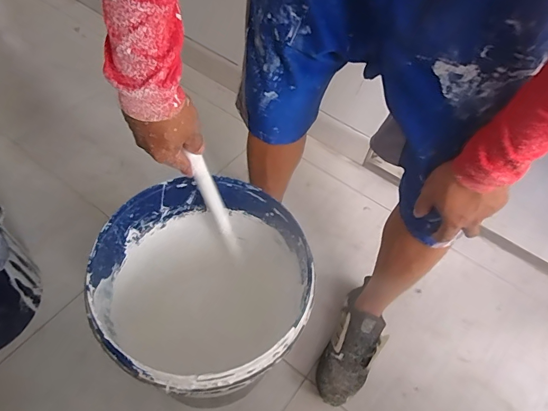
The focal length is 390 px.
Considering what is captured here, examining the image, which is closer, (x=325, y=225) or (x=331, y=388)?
(x=331, y=388)

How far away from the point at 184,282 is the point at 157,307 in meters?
0.079

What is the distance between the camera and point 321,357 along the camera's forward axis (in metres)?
0.799

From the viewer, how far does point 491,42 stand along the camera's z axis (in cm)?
41.3

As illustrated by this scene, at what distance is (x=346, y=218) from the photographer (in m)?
1.051

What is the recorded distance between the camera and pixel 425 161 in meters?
0.516

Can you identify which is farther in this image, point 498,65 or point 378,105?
point 378,105

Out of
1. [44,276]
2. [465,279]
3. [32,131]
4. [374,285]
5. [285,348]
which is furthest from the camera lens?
[32,131]

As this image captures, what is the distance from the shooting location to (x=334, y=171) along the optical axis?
3.720 feet

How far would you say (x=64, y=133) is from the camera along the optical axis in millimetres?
1117

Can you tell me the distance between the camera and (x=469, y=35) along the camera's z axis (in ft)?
1.358

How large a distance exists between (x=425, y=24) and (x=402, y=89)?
0.095m

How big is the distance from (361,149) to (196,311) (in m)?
0.660

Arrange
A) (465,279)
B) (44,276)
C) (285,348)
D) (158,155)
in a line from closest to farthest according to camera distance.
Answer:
(158,155)
(285,348)
(44,276)
(465,279)

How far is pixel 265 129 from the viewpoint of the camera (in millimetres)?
676

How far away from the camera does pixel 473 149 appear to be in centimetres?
45.0

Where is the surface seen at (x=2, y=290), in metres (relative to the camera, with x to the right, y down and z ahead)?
(-0.502, 0.158, 0.683)

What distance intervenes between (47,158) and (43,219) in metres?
0.214

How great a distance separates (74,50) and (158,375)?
1728mm

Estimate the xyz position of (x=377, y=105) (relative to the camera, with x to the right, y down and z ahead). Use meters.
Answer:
(0.286, -0.277, 1.099)

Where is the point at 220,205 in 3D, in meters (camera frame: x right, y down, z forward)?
(-0.082, 0.001, 0.578)

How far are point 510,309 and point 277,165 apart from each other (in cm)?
65.2

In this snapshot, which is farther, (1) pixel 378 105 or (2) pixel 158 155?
(1) pixel 378 105
